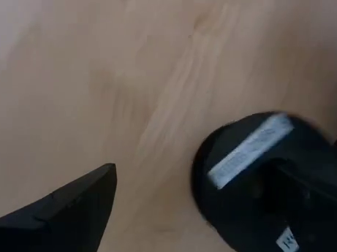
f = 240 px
wrist-cam end effector alignment to the puck at (257, 172) (centimetres) = right: 2.8 / up: 0.4
